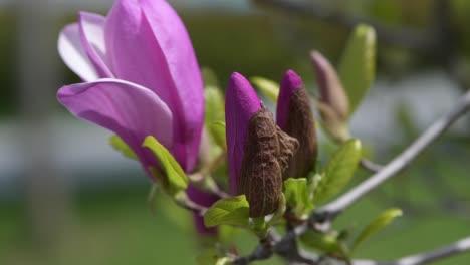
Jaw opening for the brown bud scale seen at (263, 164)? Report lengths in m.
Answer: 0.013 m.
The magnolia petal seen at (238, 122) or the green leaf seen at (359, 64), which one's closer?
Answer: The magnolia petal.
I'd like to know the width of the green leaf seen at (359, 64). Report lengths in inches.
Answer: 0.5 in.
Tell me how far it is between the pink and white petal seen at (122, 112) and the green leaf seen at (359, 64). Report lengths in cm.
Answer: 10.7 cm.
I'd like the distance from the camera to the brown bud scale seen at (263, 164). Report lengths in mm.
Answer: 327 mm.
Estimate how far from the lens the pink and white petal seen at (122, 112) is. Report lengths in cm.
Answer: 34.4 cm.
